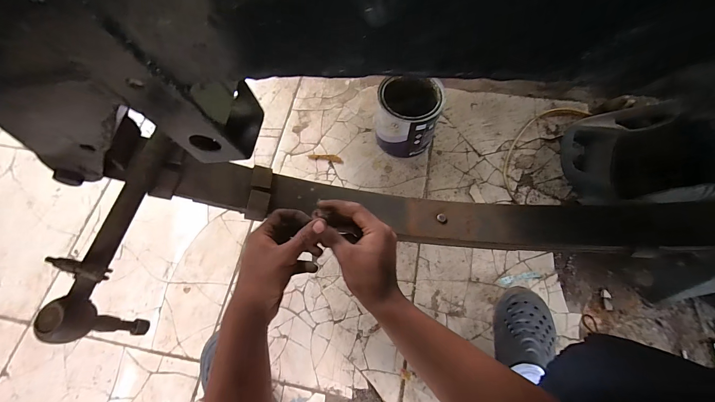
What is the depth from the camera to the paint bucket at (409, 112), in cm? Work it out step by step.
Opposite edges: (409, 76), (409, 157)
Actual size across the view ≈ 20.0 cm
Apparent size = 157 - 76 = 81 px
Focal length ≈ 300 px
Depth = focal length × actual size / apparent size = 300 × 20.0 / 81 = 74.1 cm
